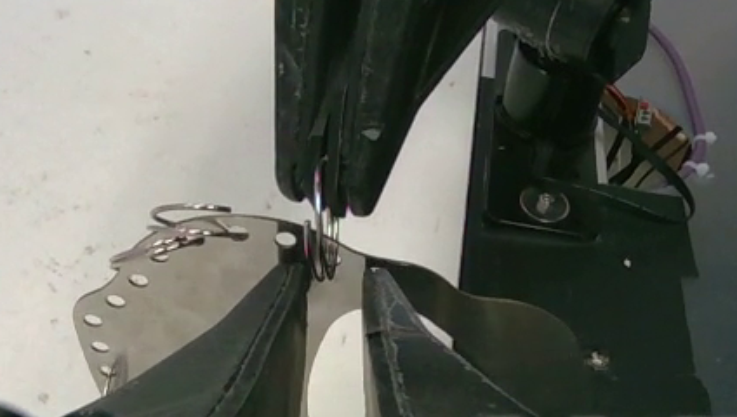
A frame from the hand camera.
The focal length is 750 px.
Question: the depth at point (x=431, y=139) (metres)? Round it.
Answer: Roughly 0.51 m from the viewpoint.

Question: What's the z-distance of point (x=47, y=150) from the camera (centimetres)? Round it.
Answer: Approximately 47 cm.

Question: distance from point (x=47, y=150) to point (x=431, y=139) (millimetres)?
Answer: I'd say 248 mm.

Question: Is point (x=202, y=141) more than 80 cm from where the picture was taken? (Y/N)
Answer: N

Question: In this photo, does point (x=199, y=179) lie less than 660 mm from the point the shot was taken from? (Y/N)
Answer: Y

